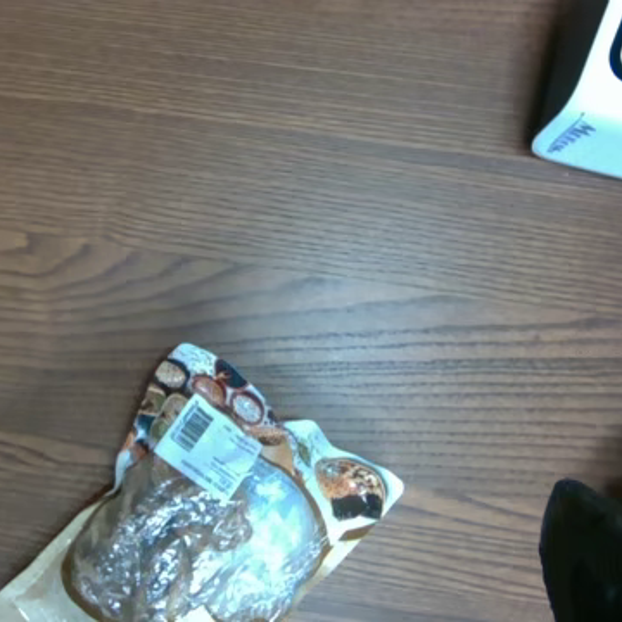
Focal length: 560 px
Moving straight along its axis, the tool tip reaches the level of the packet at 239,508 after 15.8 centimeters.
